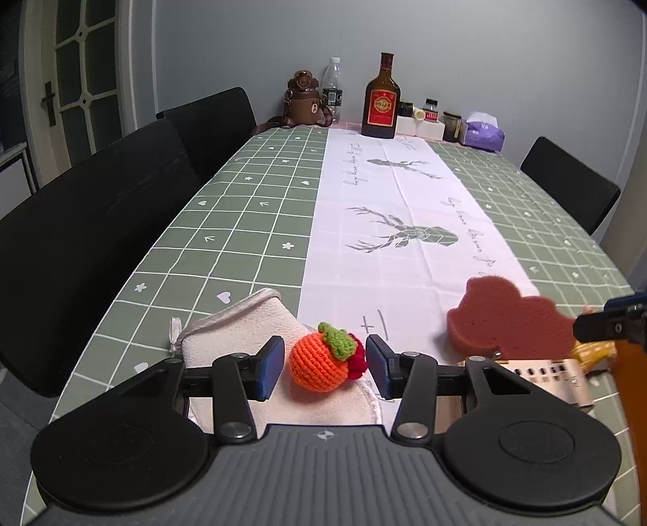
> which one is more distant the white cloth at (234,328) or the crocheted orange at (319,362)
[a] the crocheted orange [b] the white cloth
[b] the white cloth
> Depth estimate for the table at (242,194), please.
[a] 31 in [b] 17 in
[b] 17 in
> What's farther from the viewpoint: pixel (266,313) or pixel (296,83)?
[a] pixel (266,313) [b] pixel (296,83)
[b] pixel (296,83)
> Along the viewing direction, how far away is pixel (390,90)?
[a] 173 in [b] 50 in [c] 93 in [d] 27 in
[d] 27 in
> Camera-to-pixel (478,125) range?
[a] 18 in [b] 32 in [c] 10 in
[b] 32 in
